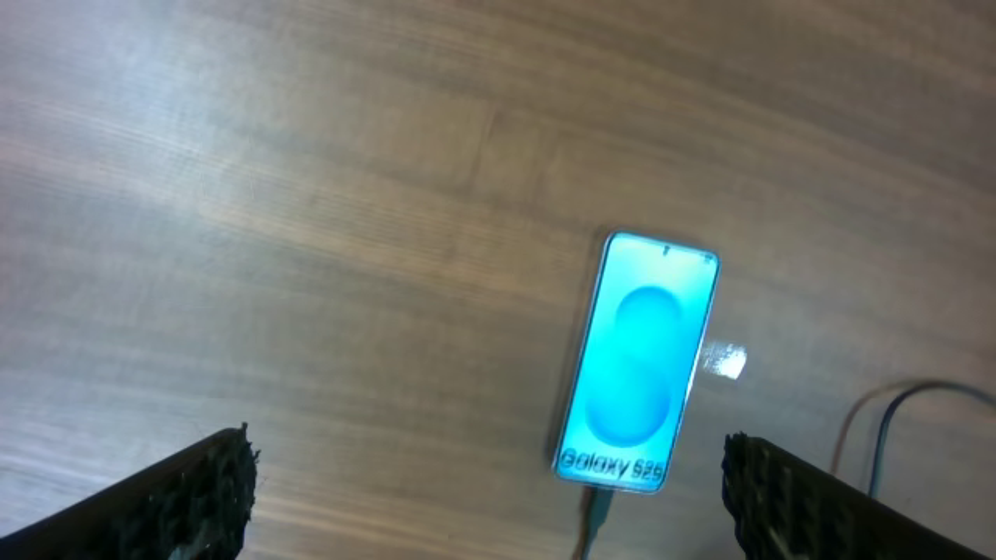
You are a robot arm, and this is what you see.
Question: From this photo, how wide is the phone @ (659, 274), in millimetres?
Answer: Approximately 69 mm

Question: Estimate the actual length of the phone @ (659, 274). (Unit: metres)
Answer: Approximately 0.146 m

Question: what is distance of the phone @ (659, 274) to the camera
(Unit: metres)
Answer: Approximately 0.286 m

